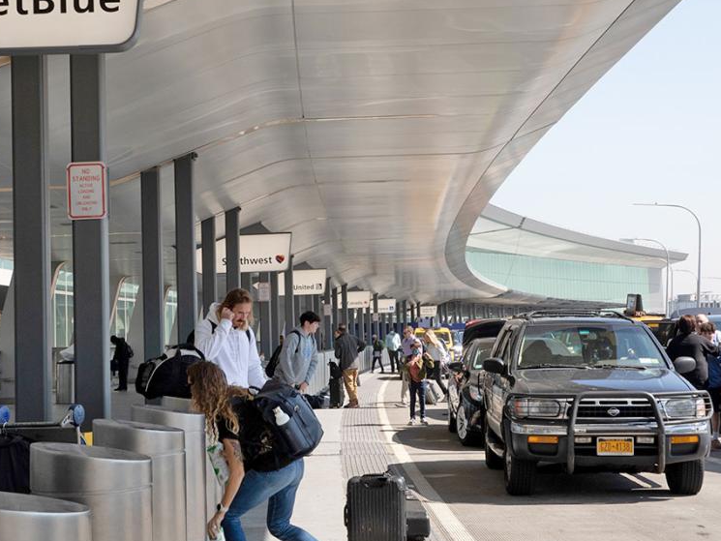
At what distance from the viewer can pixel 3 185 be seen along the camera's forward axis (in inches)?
845

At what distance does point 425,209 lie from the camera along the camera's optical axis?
33.2m

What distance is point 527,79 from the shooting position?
16667mm

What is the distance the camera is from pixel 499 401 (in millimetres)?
14525

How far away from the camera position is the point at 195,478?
8.45 m

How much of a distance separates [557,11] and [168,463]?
7507mm

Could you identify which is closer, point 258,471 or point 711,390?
point 258,471

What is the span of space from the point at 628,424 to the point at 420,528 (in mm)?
3930

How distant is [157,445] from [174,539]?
52cm

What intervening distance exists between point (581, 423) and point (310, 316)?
435 cm

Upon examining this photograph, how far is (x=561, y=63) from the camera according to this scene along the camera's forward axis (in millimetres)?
15907

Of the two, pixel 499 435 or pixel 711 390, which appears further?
pixel 711 390

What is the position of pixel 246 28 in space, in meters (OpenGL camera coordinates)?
(-1.13, 2.39, -12.99)

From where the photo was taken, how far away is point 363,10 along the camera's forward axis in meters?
12.7

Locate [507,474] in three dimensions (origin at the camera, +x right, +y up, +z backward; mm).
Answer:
(1530, -2123, -13683)

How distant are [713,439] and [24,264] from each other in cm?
1182

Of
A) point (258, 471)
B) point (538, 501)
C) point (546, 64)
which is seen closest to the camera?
point (258, 471)

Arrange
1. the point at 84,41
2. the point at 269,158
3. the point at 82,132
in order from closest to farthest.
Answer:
the point at 84,41 < the point at 82,132 < the point at 269,158

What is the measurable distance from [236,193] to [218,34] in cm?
1392

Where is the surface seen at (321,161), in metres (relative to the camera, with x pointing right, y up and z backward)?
(-0.70, 1.99, -23.94)

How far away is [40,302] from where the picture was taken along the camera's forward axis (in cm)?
1073

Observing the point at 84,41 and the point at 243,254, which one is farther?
the point at 243,254

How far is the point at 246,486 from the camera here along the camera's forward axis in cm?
816
